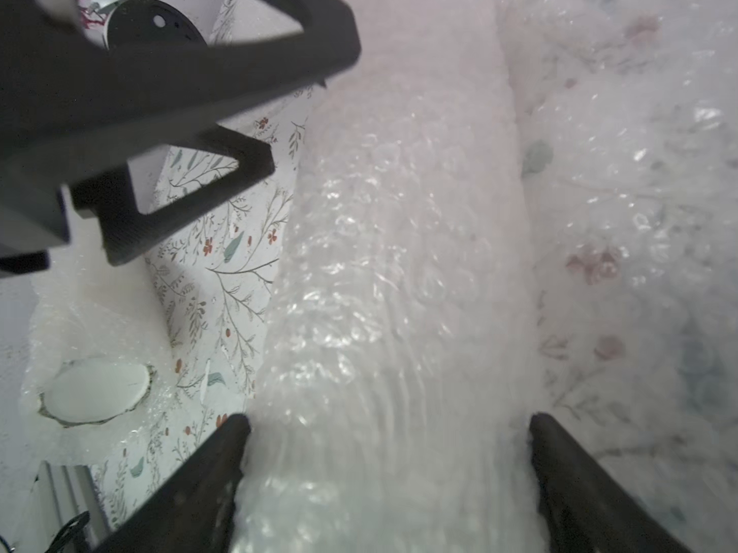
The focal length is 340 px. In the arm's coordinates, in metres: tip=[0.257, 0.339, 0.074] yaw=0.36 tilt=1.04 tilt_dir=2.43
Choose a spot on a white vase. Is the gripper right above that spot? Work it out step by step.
White vase: pixel (94, 393)
Where the gripper would land: (485, 424)
Gap right in the image ≈ -0.312 m
Gap up in the image ≈ 0.008 m
Image right, in the arm's axes = (cos(yaw), sin(yaw)) = (cos(0.36), sin(0.36)) = (0.936, 0.352)
Image up, in the arm's axes = (-sin(yaw), cos(yaw)) = (-0.352, 0.936)
Move = gap right * image right + gap up * image up = -0.312 * (0.936, 0.352) + 0.008 * (-0.352, 0.936) = (-0.295, -0.102) m
Target = tip + move = (0.257, 0.339) + (-0.295, -0.102) = (-0.038, 0.237) m
Distance to move = sqrt((-0.295)^2 + (-0.102)^2) = 0.312 m
Lined up (within 0.02 m)? 0.312 >= 0.02, so no
